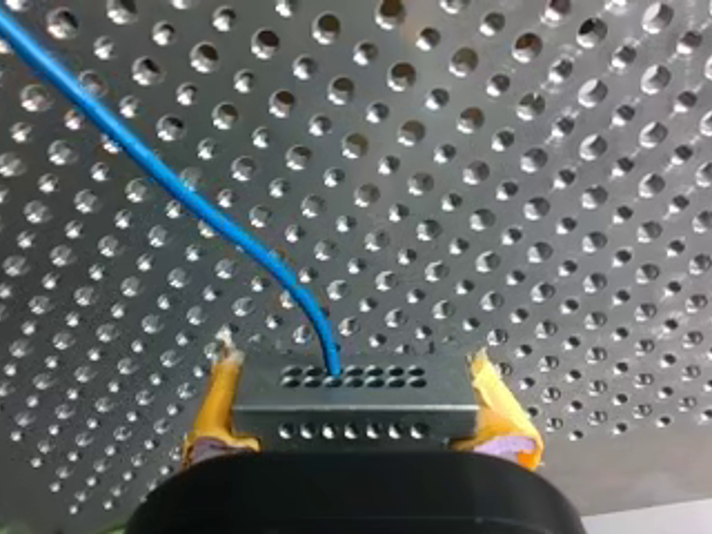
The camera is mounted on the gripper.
Ranking the spot at pixel <87, 170> and the spot at pixel <541, 357> by distance from the camera, which comes out farther?
Answer:
The spot at pixel <541, 357>
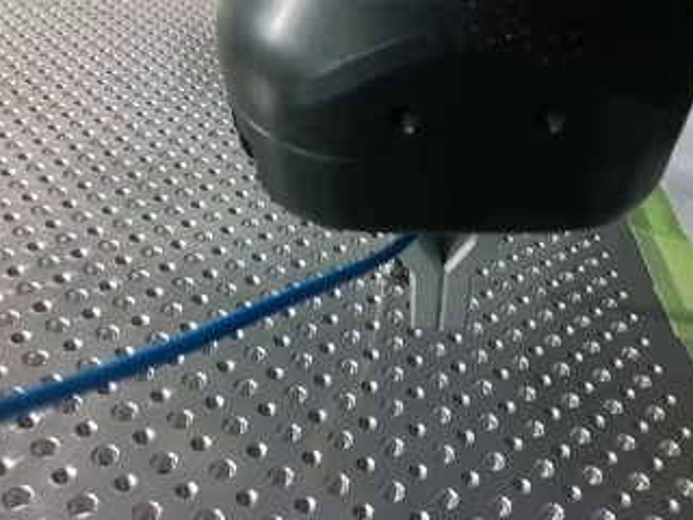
Ranking the spot at pixel <178, 105> and the spot at pixel <464, 434> by distance from the camera, which comes out farther?
Answer:
The spot at pixel <178, 105>
